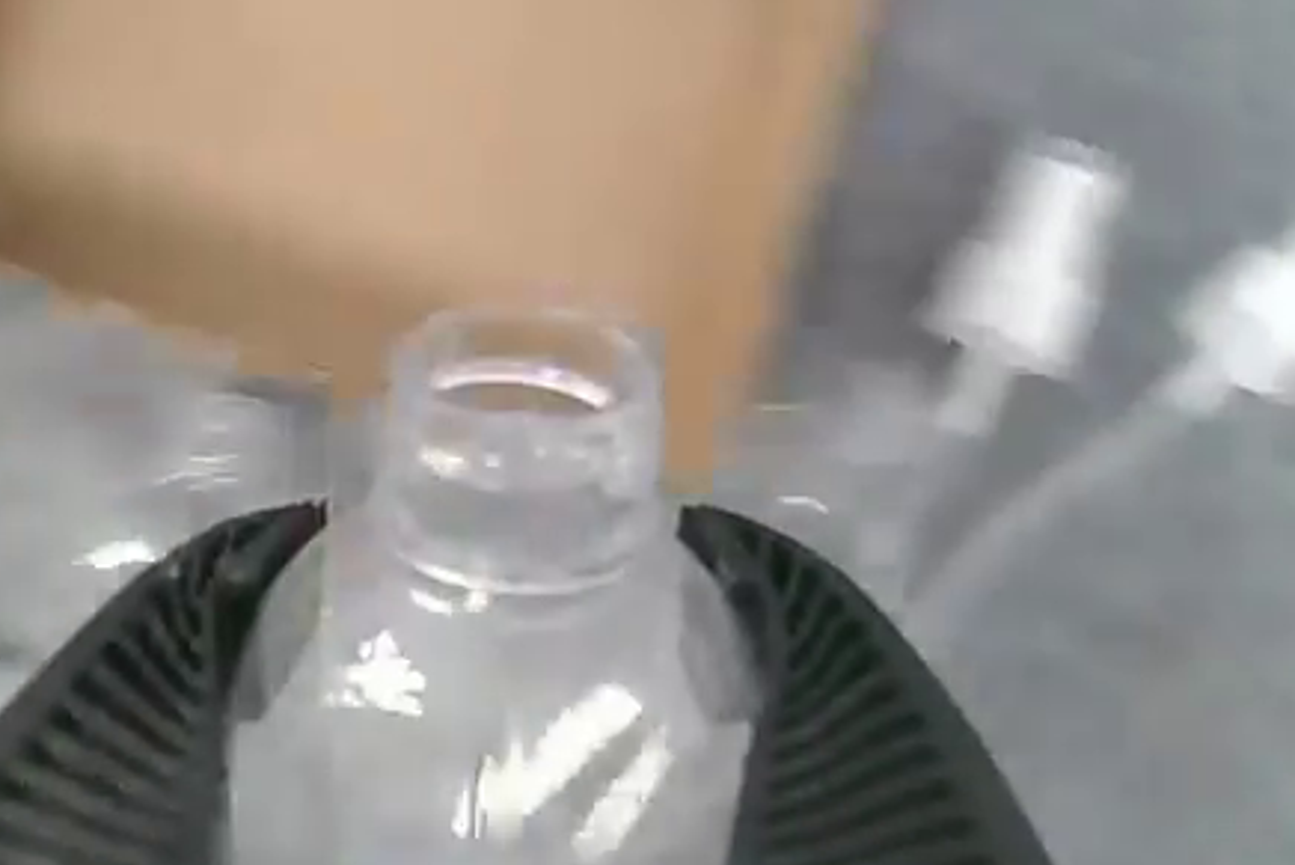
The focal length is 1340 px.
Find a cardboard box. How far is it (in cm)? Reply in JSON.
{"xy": [280, 52], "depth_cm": 27.8}
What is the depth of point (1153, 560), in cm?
26.3
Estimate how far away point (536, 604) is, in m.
0.118
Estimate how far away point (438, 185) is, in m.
0.279
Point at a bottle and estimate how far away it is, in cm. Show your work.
Pixel: (494, 700)
Edge pixels: (239, 676), (752, 676)
Size in the image = 752 - 239 = 513 px
Physical size: about 4.4 cm
Distance from the camera = focal length * physical size / size in the image = 1340 * 4.4 / 513 = 11.5 cm
